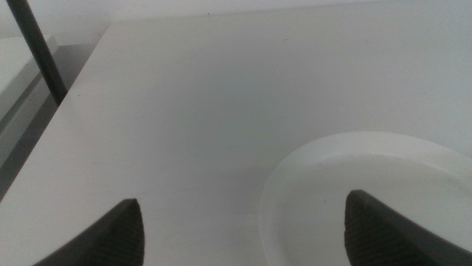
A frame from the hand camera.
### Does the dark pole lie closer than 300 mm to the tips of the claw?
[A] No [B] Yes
A

